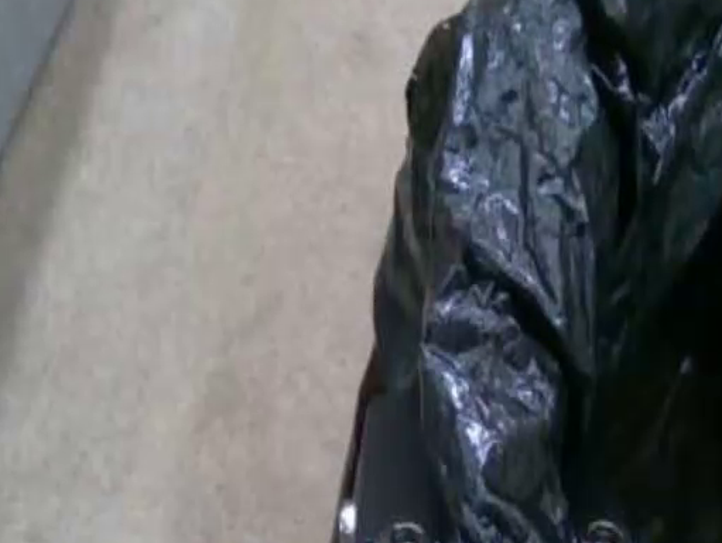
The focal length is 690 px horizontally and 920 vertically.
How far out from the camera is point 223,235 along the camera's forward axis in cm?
52.6

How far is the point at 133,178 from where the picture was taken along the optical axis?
559 mm

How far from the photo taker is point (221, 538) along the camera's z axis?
0.43 meters

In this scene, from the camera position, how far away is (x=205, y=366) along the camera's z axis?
0.48 meters

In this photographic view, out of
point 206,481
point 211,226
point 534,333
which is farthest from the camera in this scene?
point 211,226

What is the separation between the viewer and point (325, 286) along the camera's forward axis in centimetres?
49.5

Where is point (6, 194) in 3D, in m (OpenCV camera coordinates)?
(-0.278, -0.044, 0.570)

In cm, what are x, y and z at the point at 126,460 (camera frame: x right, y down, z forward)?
(-15.6, 9.5, 46.6)

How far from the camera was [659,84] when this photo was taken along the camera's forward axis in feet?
0.36

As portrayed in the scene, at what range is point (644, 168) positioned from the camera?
0.11m

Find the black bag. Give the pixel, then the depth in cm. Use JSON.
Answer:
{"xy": [515, 321], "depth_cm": 10.1}

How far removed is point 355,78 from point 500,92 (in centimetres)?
46.3

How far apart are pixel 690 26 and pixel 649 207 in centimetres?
2.3

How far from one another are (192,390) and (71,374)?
9.1 centimetres

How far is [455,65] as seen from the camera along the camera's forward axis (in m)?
0.12

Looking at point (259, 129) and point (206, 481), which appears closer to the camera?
point (206, 481)

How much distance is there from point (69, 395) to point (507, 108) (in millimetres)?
451

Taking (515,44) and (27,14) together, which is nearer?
(515,44)
